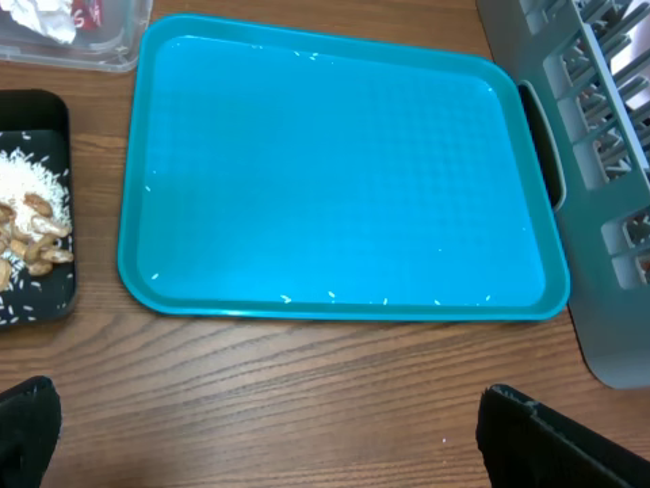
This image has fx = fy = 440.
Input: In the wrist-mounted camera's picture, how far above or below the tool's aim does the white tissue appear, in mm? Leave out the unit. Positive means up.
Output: 81
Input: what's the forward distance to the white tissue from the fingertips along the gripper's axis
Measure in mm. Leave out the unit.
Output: 358
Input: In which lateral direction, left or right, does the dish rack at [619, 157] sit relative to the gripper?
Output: right
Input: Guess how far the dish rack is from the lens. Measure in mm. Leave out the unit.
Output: 386
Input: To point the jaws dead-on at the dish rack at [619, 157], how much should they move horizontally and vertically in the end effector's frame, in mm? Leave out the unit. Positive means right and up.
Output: 309, -28
